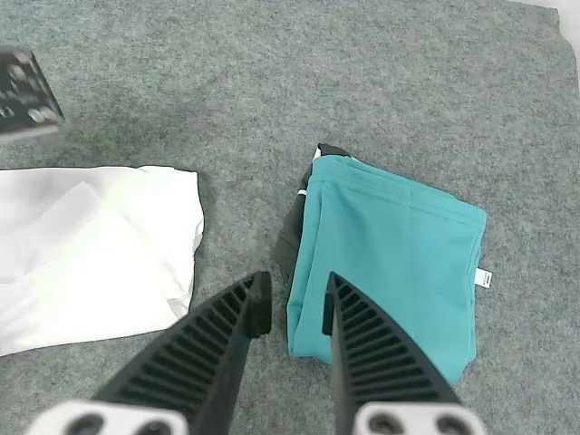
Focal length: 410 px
Question: What is the distance between the camera and the point at 443,128? (in inches)
Answer: 17.0in from the camera.

Question: Depth check: is the point at 215,342 in front of the point at 410,149 from the camera's point of view? (Y/N)
Answer: Y

Question: how far past the point at 445,302 is the point at 349,76, depth-wise
(in inches)
Answer: by 3.6in

Question: What's the z-distance of the point at 542,189 from the camera? (in inches)
Answer: It's about 17.2in away.

Question: For this image, determine the depth of the point at 227,133. (in inches)
Answer: That's 14.6in.

Question: Judging from the image, how far is the point at 542,189 from the point at 410,149? (in inches)
Answer: approx 6.0in

